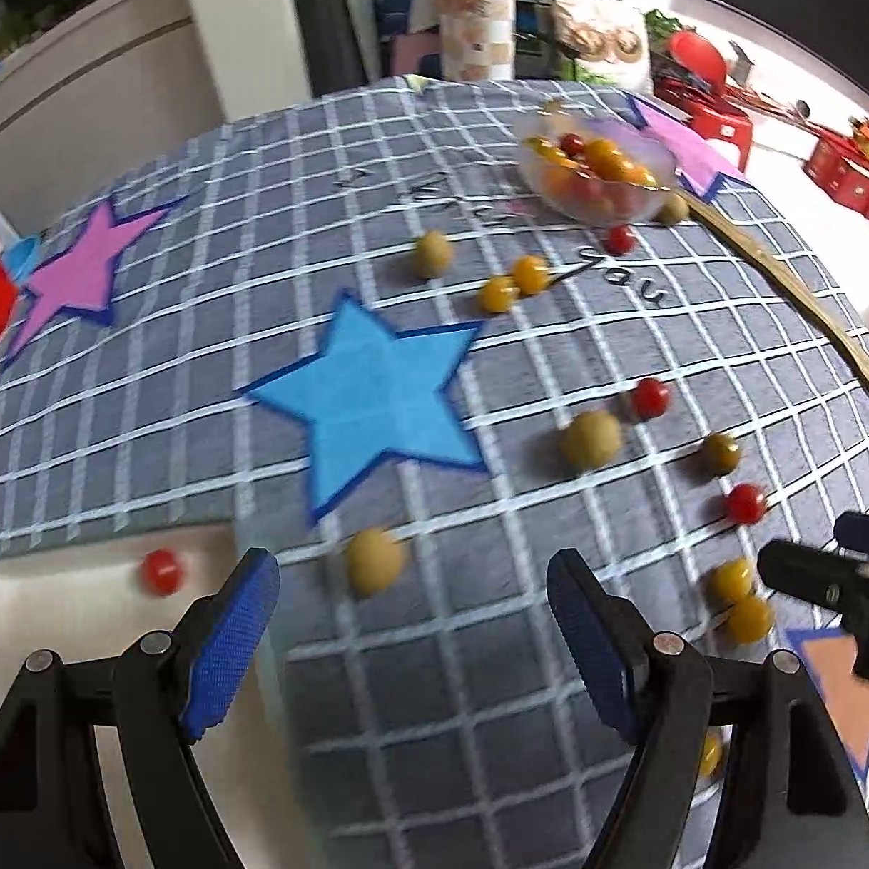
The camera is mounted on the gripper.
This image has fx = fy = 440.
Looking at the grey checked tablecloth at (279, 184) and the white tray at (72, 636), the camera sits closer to the white tray.
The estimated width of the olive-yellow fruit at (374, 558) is 24 mm.
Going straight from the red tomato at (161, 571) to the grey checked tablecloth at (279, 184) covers 306 mm.
